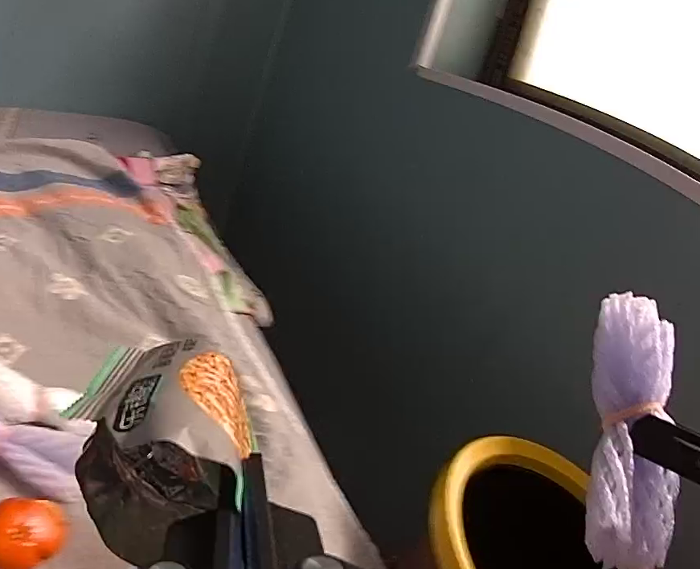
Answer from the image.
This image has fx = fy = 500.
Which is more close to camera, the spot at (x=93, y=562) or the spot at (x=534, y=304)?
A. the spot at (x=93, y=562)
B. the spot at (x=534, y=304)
A.
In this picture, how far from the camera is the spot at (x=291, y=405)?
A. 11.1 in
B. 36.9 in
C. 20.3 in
C.
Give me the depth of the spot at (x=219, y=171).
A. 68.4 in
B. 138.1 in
A.
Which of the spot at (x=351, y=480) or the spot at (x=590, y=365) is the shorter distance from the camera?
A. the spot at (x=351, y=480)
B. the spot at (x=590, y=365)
B.
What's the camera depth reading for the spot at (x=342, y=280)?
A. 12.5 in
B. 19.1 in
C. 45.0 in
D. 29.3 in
C.
